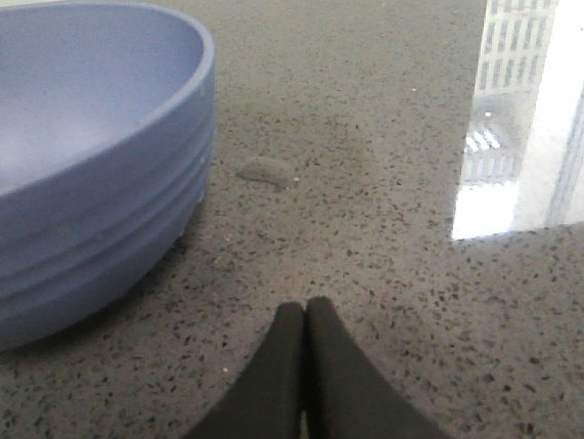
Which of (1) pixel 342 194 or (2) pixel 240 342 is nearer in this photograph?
(2) pixel 240 342

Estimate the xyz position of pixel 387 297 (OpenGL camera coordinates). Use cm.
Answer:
(3.1, -2.6, -16.5)

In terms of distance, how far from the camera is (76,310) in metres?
0.136

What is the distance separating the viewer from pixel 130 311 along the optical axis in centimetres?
16.9

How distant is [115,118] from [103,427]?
0.125 meters

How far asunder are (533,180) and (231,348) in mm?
141

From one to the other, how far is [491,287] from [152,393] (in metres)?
0.110

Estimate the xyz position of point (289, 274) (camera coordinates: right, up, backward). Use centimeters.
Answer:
(-0.1, -1.9, -17.7)

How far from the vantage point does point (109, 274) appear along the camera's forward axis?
13.4cm

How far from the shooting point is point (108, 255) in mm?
127

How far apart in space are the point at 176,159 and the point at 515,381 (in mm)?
109

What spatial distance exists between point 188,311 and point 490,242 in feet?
0.358

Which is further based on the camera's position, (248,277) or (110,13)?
(110,13)

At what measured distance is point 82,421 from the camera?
14.1cm

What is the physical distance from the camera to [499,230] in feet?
0.606

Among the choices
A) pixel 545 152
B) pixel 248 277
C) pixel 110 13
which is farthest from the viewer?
pixel 545 152

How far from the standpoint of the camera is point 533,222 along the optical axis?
187mm

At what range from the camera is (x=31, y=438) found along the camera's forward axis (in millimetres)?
138

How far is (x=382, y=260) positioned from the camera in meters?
0.178

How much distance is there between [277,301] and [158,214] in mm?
54

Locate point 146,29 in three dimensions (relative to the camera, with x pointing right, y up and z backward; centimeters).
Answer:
(-5.6, 7.3, -19.3)

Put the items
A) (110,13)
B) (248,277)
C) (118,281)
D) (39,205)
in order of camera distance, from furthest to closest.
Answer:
(110,13) → (248,277) → (118,281) → (39,205)

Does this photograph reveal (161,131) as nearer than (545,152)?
Yes
